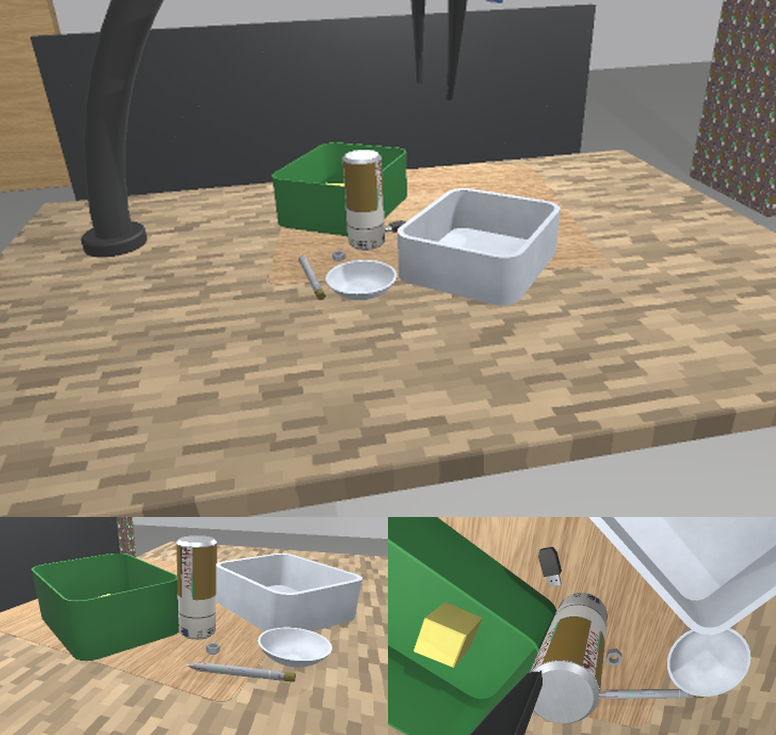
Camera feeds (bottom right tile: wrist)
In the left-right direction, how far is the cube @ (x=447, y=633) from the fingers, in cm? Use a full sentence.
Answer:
The sideways correction needed to align the end effector with the cube @ (x=447, y=633) is 19 centimeters left.
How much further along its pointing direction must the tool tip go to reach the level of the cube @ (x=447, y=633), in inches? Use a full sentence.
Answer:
In the gripper's forward direction, the gap from the tips to the cube @ (x=447, y=633) measures 7 inches.
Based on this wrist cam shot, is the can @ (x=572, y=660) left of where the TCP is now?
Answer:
Yes
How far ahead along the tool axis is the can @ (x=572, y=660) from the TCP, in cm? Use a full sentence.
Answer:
The gripper's remaining advance to be level with the can @ (x=572, y=660) is 10 centimeters.
